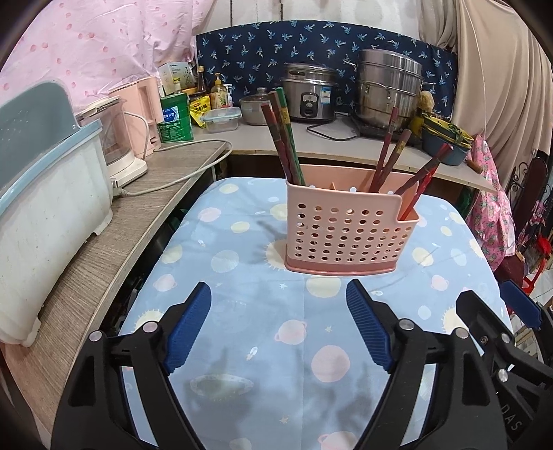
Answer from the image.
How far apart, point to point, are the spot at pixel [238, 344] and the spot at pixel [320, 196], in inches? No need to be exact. My estimate is 8in.
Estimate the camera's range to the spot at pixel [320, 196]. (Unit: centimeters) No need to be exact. Somewhere near 23cm.
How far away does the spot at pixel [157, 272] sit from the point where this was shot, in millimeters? I'd say 310mm.
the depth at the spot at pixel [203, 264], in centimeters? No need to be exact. Looks like 33cm.
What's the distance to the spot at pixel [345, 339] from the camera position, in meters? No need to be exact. I'd say 0.23m.
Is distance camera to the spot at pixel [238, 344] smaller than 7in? no
